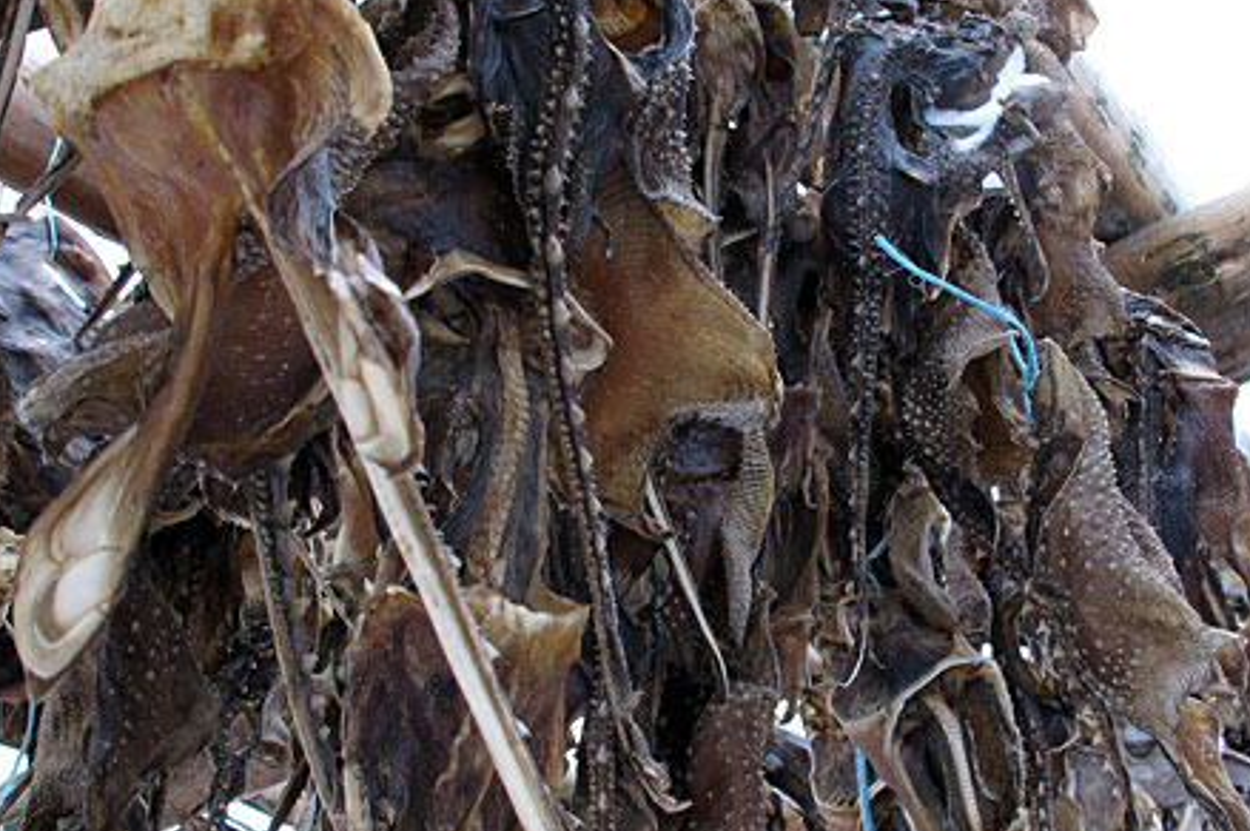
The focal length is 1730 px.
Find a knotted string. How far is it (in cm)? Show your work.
Position in the image: (995, 311)
Edges: (875, 231), (1037, 374)
Apparent span = √((1037 - 875)² + (374 - 231)²) = 216 px
Actual span ≈ 14.5 cm
Depth = focal length × actual span / apparent span = 1730 × 14.5 / 216 = 116.1 cm
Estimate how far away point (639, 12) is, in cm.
92.5
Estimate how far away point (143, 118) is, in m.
0.656
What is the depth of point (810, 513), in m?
1.142
